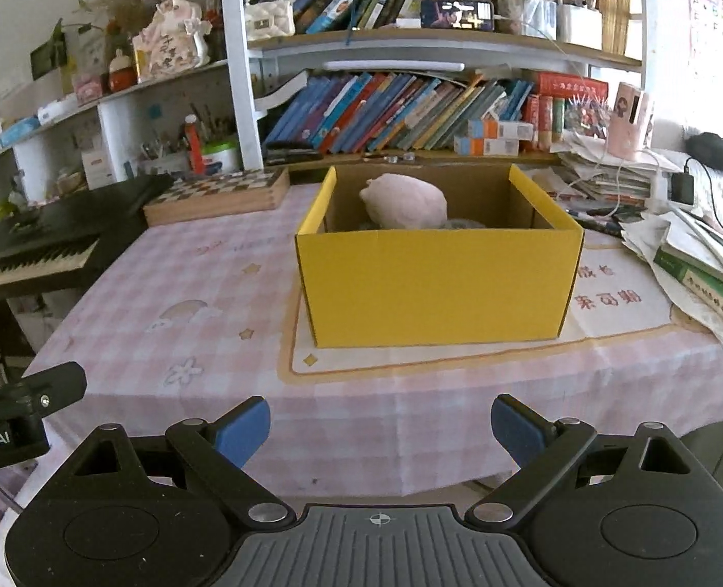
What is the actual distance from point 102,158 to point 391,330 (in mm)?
991

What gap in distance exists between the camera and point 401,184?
0.42 m

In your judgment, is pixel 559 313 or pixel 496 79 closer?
pixel 559 313

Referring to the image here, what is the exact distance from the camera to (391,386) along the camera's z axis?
317 millimetres

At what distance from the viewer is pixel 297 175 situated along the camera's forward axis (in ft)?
2.75

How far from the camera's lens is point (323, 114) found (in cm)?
81.3

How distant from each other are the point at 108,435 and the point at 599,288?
1.615 ft

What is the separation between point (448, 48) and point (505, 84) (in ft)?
0.54

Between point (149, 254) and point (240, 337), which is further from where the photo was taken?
point (149, 254)

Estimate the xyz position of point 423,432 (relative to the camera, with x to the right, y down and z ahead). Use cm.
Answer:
(5.6, 12.8, 33.6)

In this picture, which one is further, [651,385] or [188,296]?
[188,296]

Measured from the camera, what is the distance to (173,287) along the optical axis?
48.8cm

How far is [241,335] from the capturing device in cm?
38.9

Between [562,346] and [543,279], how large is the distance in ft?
0.26

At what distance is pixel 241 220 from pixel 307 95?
0.35 meters

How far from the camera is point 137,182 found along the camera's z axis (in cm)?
78.9

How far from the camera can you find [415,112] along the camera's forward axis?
0.81m

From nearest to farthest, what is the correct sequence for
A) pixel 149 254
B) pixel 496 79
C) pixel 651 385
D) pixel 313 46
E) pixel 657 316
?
pixel 651 385
pixel 657 316
pixel 149 254
pixel 313 46
pixel 496 79

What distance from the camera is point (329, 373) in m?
0.34

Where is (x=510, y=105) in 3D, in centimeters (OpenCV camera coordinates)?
(34.7, -45.3, 78.9)

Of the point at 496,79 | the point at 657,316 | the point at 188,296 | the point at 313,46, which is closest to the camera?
the point at 657,316

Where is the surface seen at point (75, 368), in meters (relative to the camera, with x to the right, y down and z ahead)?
(-0.136, 0.033, 0.142)

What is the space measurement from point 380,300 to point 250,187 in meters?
0.47
